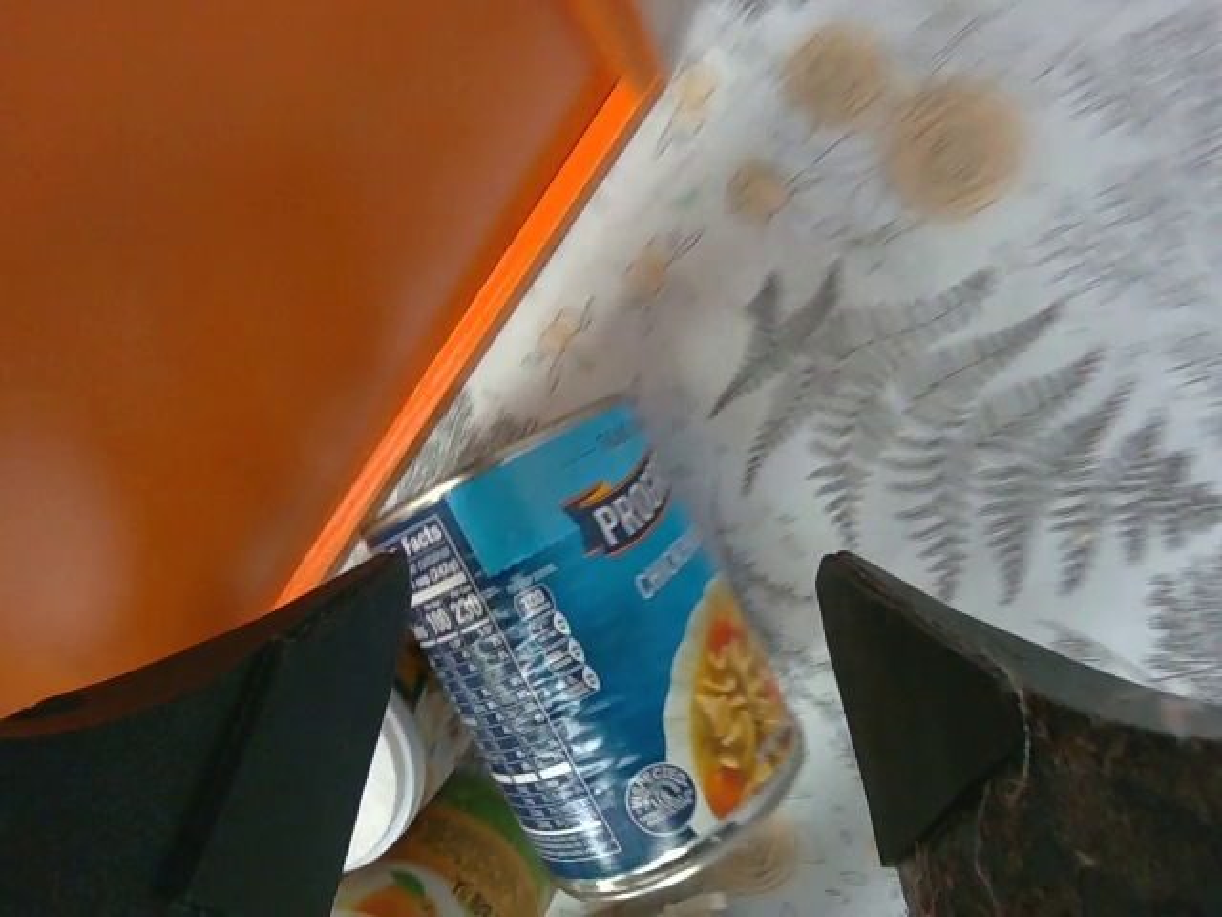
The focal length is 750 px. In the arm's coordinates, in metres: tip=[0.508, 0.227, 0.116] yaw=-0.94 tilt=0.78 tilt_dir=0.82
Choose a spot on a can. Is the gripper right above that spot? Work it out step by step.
Can: at (579, 625)
Going straight down, the gripper lands at: (642, 527)
Error right in the image ≈ -0.014 m
Error up in the image ≈ -0.022 m
Image right, in the arm's axes = (cos(yaw), sin(yaw)) = (cos(-0.94), sin(-0.94)) = (0.590, -0.808)
Image up, in the arm's axes = (-sin(yaw), cos(yaw)) = (0.808, 0.590)
Move = error right × image right + error up × image up = -0.014 × (0.590, -0.808) + (-0.022) × (0.808, 0.590) = (-0.026, -0.002) m
New position = tip + move = (0.508, 0.227) + (-0.026, -0.002) = (0.482, 0.225) m
Distance to move = √((-0.026)² + (-0.002)²) = 0.026 m
Lined up (within 0.02 m)? 0.026 ≥ 0.02, so no
